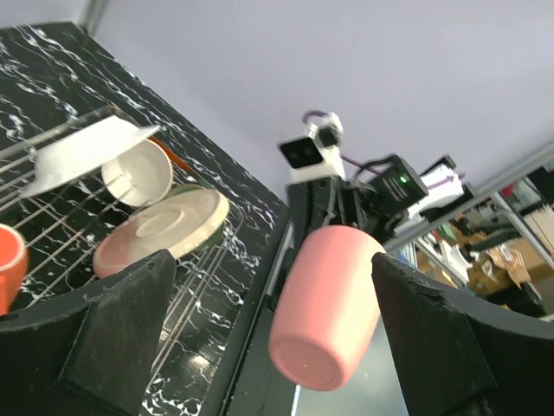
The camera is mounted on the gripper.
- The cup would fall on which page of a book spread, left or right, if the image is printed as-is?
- Left
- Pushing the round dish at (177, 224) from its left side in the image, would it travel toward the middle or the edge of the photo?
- The middle
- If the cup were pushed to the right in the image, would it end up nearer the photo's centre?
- Yes
